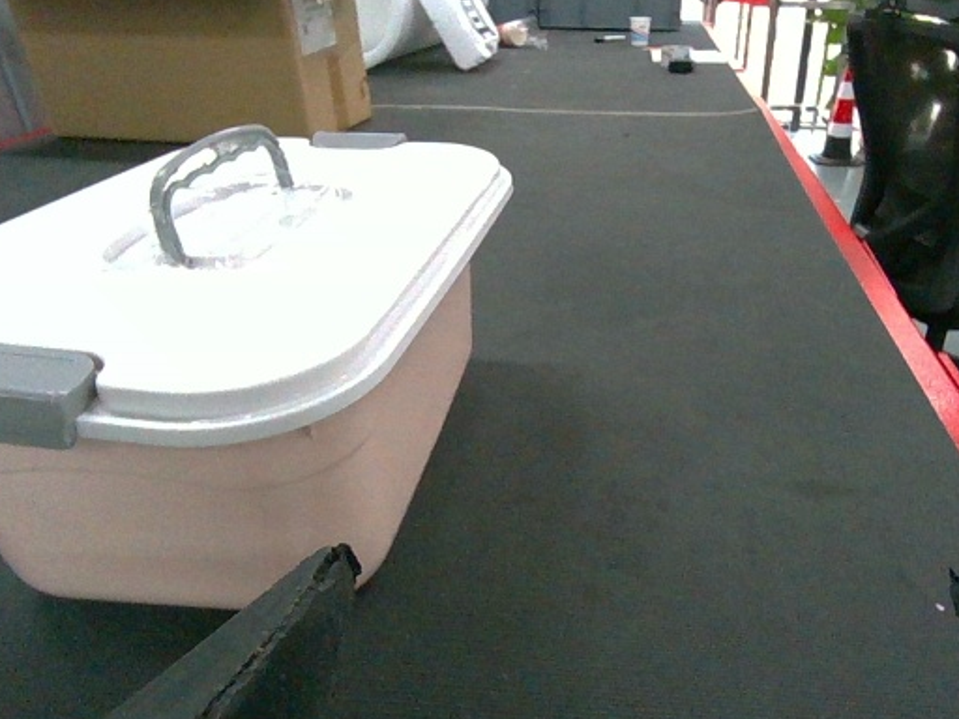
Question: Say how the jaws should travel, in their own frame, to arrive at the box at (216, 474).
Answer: 0.157 metres left, 0.106 metres down, 0.165 metres forward

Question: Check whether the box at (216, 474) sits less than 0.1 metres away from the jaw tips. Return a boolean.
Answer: false

